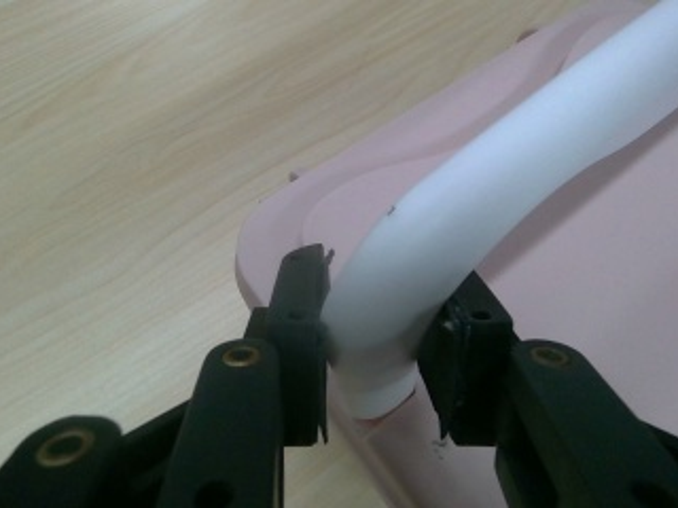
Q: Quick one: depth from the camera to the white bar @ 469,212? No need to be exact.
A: 79 millimetres.
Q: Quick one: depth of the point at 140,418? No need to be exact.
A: 270 millimetres.
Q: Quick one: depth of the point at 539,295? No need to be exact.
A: 138 millimetres.
